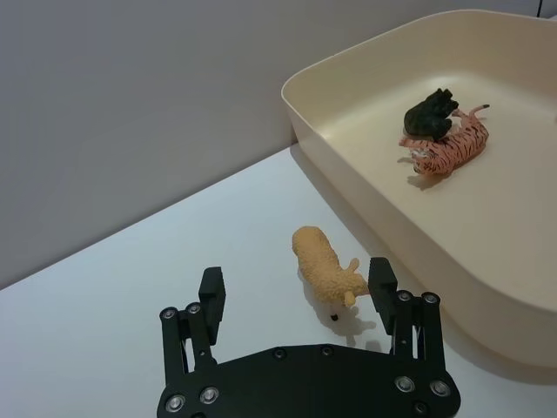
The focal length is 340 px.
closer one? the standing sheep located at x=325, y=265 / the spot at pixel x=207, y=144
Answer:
the standing sheep located at x=325, y=265
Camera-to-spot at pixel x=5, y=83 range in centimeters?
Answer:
27 cm
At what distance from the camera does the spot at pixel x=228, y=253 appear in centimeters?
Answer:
32 cm
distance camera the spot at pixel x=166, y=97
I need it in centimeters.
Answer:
33 cm
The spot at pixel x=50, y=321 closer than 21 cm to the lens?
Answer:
no
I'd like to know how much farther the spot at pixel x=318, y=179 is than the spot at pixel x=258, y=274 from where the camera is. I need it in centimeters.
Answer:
7 cm
